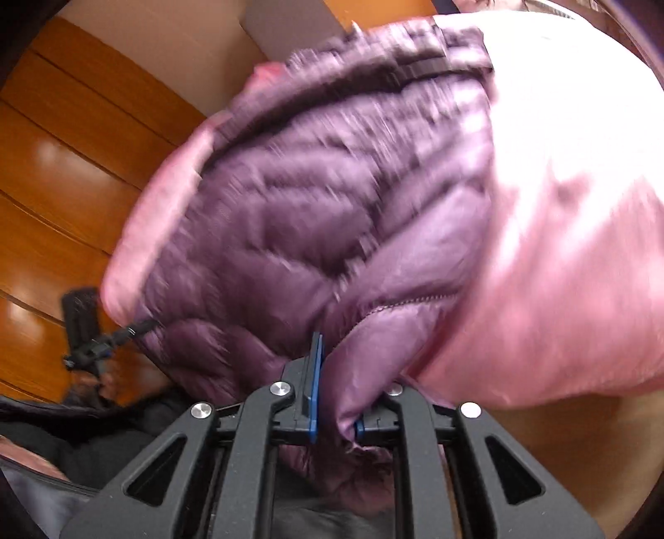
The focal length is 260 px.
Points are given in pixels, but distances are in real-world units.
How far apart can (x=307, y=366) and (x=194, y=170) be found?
599mm

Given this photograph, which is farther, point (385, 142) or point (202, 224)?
point (202, 224)

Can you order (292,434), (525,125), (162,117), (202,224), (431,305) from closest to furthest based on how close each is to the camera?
1. (292,434)
2. (431,305)
3. (525,125)
4. (202,224)
5. (162,117)

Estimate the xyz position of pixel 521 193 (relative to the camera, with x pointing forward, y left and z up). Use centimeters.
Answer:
(11.3, -11.1, 5.1)

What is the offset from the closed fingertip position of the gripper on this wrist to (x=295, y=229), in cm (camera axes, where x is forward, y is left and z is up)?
(3.8, 2.6, 7.0)

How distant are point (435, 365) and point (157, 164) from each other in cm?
163.2

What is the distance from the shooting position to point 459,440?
0.060 metres

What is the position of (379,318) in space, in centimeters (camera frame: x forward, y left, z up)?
(8.6, -1.6, -1.3)

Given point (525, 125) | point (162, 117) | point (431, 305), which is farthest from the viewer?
point (162, 117)

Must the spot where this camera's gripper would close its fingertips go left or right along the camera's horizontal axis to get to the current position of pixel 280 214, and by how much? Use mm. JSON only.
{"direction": "left", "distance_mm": 38}

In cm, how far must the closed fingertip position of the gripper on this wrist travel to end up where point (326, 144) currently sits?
16.1

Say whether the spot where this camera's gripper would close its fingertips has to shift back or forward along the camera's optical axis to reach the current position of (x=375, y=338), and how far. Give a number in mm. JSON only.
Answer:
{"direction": "back", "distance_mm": 47}

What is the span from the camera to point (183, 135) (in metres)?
1.258

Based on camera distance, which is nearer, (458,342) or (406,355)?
(406,355)

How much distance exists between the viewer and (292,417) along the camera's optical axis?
7.1 cm

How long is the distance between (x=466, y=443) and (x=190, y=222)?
0.327 metres

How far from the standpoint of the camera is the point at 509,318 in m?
0.108

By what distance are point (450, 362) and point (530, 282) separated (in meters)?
0.062

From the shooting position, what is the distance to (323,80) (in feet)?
0.691

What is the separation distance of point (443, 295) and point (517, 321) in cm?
5.9

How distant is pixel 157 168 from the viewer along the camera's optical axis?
1.123m

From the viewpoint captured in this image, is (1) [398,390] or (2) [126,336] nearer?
(1) [398,390]

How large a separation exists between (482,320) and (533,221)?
6.4 cm

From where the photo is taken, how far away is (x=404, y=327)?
8.2cm

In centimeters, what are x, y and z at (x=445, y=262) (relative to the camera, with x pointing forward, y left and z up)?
(8.8, -4.2, 0.6)

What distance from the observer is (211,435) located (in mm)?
60

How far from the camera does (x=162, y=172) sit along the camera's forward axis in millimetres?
810
